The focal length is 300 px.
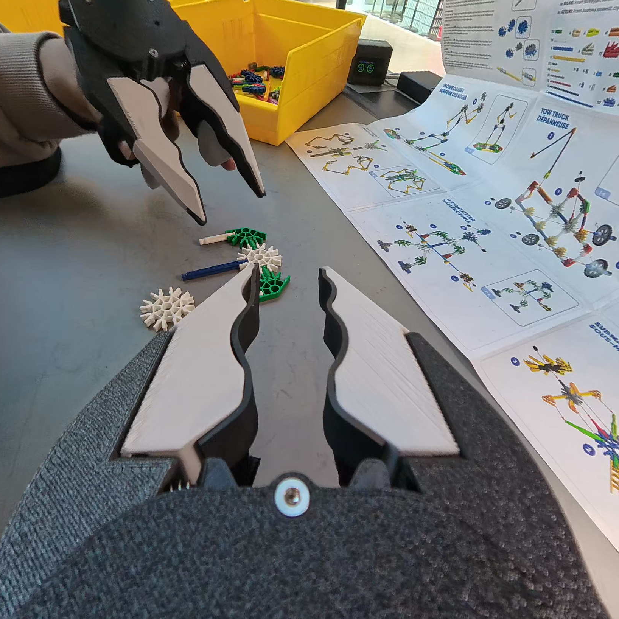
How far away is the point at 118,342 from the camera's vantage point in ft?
0.661

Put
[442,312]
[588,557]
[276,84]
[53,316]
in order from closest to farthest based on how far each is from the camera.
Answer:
[588,557]
[53,316]
[442,312]
[276,84]

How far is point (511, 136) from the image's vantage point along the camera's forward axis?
0.361 metres

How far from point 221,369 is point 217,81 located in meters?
0.247

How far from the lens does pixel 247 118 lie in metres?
0.367

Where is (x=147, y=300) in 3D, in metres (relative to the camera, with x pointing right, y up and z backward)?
(-0.125, 0.007, -0.225)

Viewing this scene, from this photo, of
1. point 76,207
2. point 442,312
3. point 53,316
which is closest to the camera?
point 53,316

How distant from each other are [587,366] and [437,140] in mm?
341

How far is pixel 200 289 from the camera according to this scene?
0.238 metres

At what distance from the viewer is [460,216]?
1.120 feet

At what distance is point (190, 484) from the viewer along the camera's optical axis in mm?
65

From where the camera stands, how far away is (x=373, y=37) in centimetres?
381.2

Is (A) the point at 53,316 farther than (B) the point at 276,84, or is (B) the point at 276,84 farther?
(B) the point at 276,84

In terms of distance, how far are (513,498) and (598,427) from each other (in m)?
0.216

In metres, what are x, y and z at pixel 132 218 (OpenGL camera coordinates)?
(-0.170, 0.086, -0.277)

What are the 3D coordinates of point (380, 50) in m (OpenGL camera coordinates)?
(0.122, 0.460, -0.537)

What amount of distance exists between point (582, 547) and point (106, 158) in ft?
1.655

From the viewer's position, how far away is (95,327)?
0.205 metres

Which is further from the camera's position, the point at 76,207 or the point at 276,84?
the point at 276,84

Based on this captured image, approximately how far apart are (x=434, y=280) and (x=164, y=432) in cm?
26.0

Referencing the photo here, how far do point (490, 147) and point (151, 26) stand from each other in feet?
1.245

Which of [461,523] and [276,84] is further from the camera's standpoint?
[276,84]

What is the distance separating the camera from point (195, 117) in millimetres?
236
